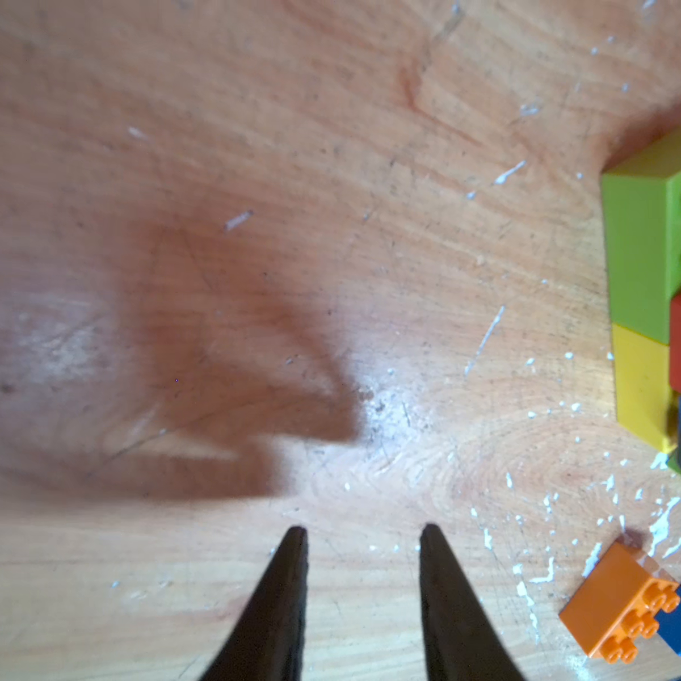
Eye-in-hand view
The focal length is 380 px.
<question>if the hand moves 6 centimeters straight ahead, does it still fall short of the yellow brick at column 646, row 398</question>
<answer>No</answer>
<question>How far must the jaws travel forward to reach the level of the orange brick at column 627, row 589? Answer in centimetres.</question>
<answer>4.5 centimeters</answer>
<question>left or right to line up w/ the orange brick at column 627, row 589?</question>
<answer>Right</answer>
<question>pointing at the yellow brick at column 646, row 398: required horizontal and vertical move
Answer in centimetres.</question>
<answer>Right by 10.0 centimeters / up by 0.7 centimeters</answer>
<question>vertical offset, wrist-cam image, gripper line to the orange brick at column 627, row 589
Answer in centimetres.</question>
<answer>Down by 9.3 centimeters</answer>
